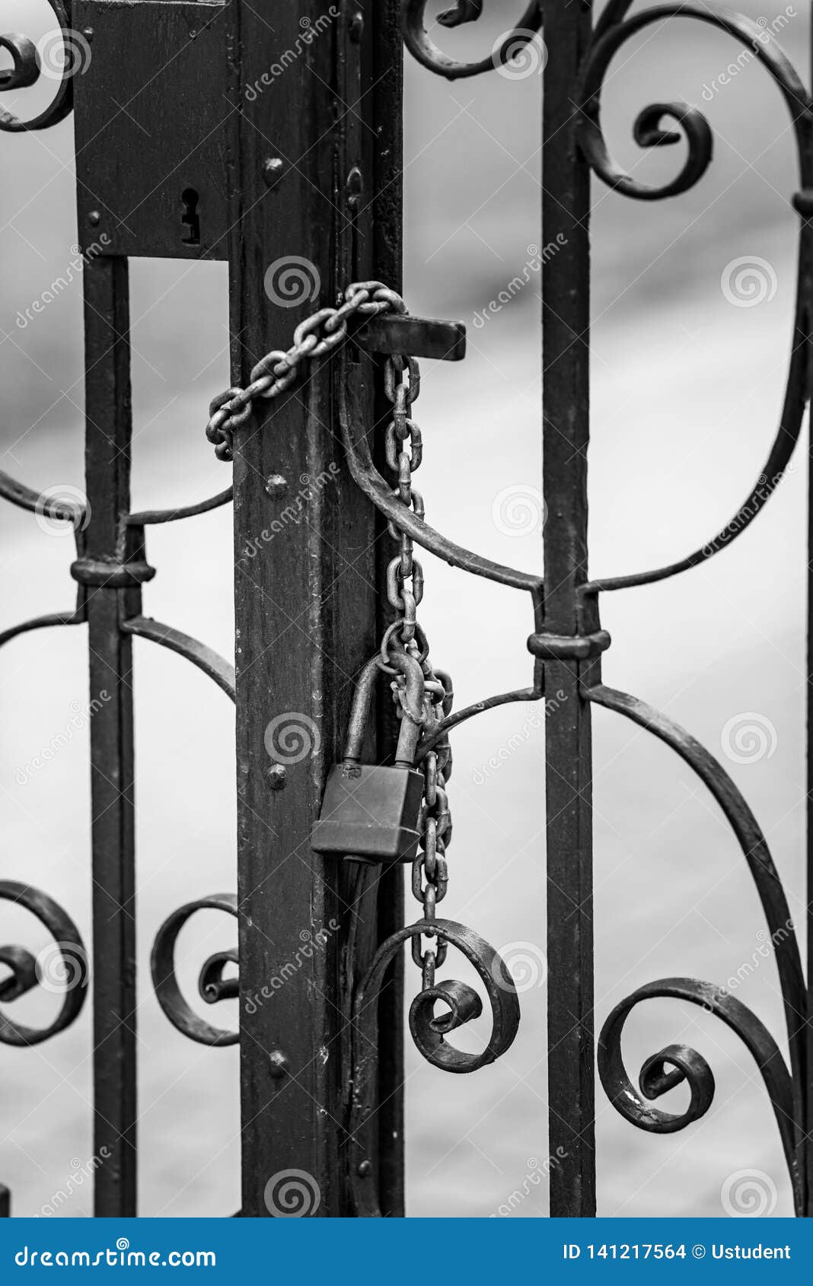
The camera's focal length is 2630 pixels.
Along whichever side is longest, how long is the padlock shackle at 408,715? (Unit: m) Roughly 0.054 m.
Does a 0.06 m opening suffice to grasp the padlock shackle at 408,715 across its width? Yes
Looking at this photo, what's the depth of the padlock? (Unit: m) 1.181 m, roughly.
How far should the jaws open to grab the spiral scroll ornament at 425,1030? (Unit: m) I'd say 0.066 m.
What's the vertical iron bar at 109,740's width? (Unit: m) About 0.019 m across.
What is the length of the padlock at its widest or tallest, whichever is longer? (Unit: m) around 0.095 m
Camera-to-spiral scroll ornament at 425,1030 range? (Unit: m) About 1.180 m.
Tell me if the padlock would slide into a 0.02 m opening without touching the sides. No
